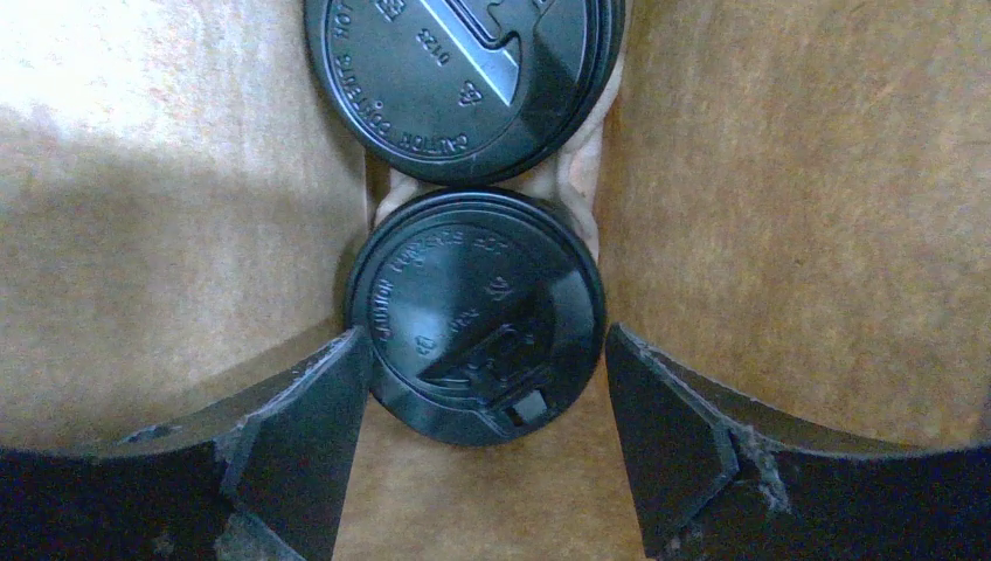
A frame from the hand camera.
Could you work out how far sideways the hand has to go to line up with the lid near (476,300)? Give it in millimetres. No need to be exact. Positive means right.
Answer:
-3
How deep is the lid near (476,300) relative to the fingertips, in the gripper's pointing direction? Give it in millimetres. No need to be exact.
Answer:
8
